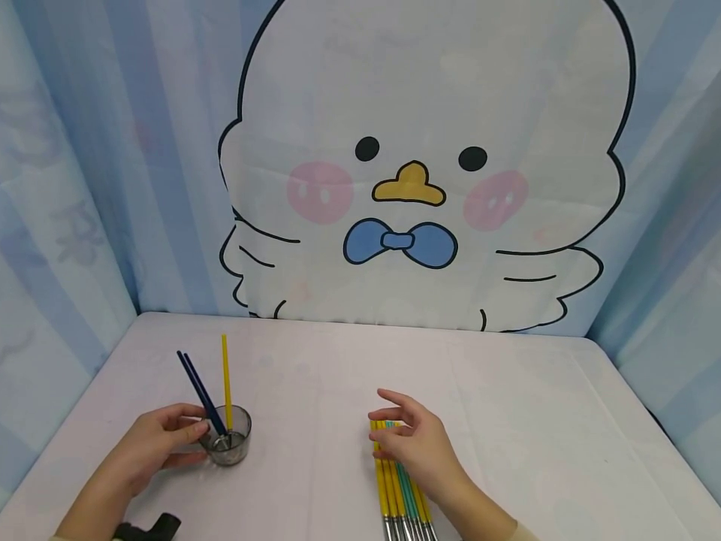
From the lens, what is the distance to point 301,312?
0.772 metres

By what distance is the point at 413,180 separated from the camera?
622 mm

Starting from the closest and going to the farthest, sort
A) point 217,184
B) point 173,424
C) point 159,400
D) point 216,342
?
point 173,424, point 217,184, point 159,400, point 216,342

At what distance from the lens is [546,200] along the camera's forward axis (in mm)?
647

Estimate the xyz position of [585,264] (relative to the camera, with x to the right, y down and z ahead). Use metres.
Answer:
(0.417, -0.012, 0.708)

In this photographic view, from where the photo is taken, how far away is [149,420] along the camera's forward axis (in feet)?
1.487

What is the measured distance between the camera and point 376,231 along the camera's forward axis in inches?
26.65

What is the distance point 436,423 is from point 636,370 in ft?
1.590

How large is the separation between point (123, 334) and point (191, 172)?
0.392 metres

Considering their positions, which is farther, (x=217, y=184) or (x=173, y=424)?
(x=217, y=184)

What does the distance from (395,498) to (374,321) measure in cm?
36.6

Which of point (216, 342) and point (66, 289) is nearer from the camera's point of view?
point (66, 289)

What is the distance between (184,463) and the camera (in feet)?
1.581

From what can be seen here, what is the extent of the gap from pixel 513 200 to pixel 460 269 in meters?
0.166

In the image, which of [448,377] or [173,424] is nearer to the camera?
[173,424]

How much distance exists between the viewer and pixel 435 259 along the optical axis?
0.694 metres

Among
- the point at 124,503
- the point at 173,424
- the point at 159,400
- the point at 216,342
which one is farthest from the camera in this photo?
the point at 216,342

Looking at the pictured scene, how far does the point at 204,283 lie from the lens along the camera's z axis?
0.686 metres

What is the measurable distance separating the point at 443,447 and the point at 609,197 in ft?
1.676

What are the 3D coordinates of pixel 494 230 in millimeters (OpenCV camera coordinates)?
(238, -80, 670)

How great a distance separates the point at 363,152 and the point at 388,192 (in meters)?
0.093

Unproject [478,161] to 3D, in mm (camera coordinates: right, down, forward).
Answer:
(179, -184, 570)

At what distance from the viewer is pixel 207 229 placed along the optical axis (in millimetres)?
605
